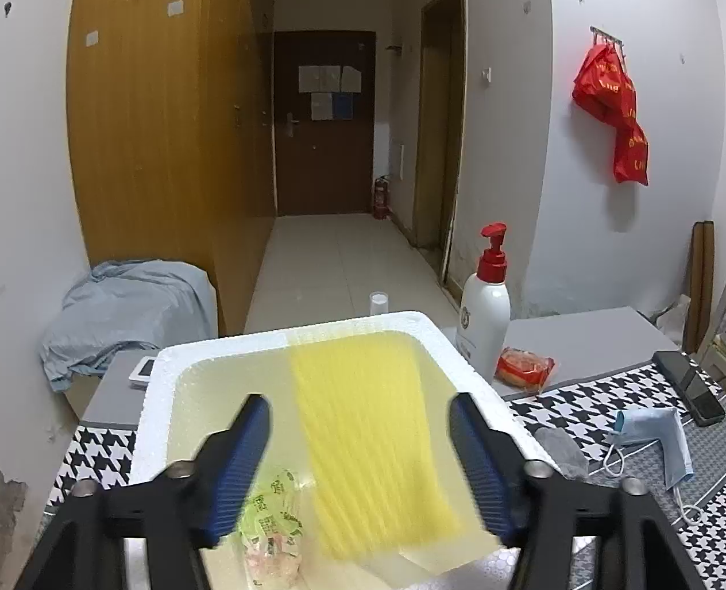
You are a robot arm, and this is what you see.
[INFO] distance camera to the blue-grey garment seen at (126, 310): 0.959 m
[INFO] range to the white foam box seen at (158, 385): 0.162 m
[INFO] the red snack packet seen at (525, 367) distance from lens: 0.389 m
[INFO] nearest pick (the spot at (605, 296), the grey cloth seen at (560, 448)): the grey cloth seen at (560, 448)
